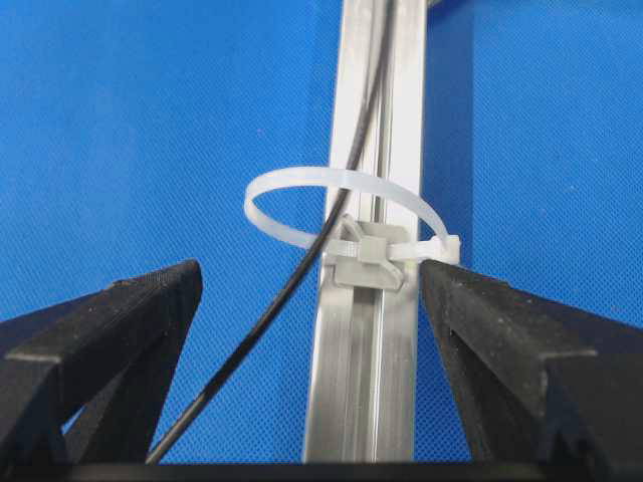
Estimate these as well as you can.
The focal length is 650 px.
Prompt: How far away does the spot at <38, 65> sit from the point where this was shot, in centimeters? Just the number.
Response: 25.5

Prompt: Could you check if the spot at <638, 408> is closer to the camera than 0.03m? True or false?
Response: False.

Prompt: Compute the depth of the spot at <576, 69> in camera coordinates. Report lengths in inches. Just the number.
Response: 9.9

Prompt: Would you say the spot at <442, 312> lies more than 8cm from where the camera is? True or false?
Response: True.

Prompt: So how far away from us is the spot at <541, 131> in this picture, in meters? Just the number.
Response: 0.242

